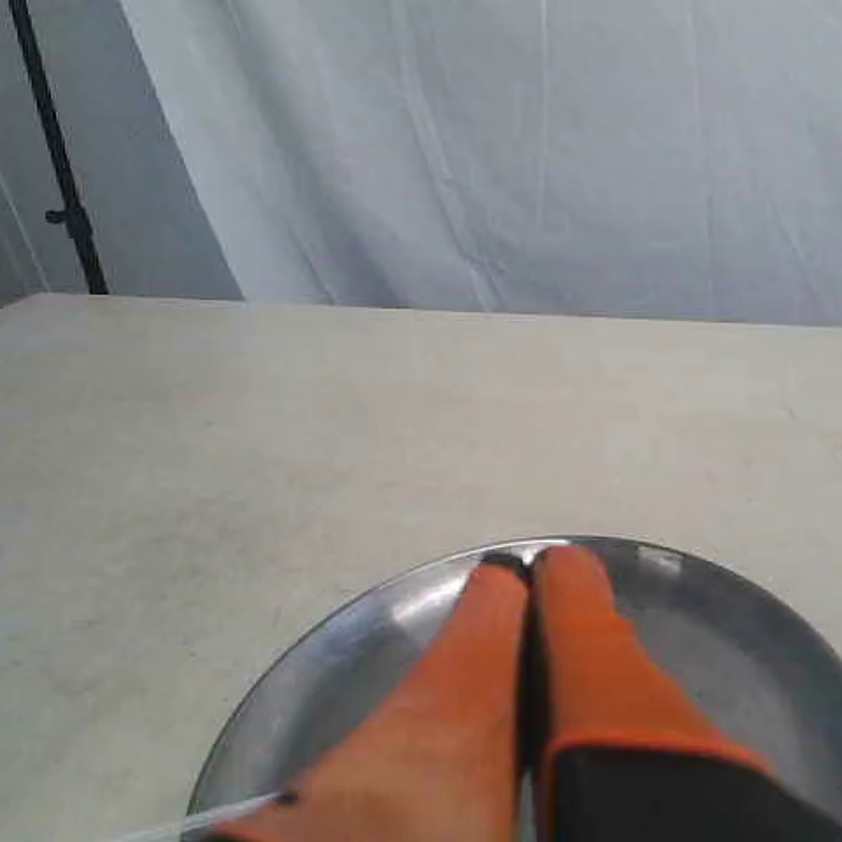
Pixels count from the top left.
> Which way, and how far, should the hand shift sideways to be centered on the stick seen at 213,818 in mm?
120 mm to the left
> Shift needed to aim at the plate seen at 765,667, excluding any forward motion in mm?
100 mm to the right, 168 mm down
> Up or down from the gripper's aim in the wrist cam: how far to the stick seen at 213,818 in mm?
200 mm down
